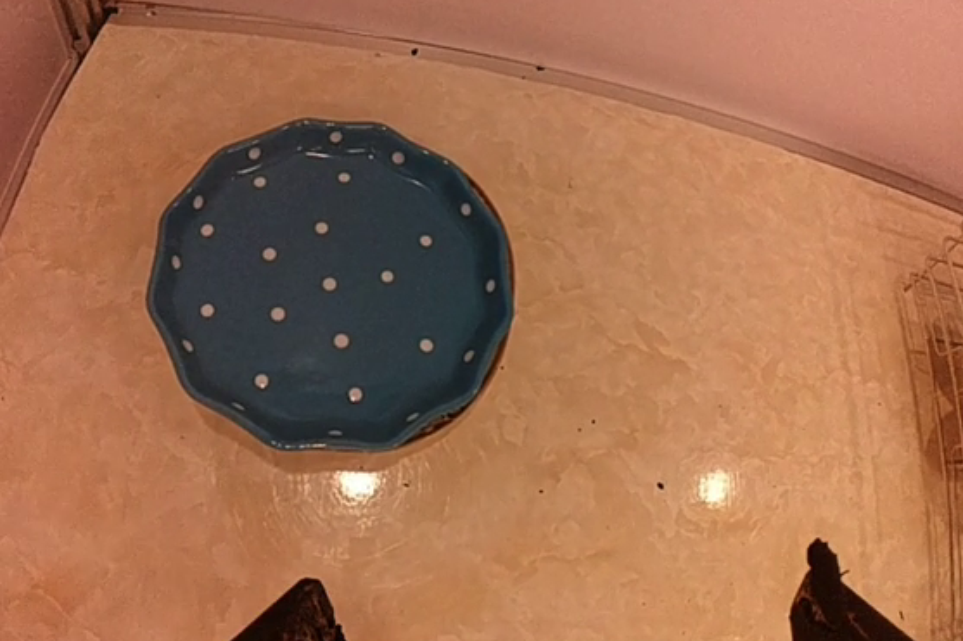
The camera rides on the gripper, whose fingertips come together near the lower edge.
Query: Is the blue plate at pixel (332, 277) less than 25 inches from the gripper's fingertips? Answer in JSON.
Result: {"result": true}
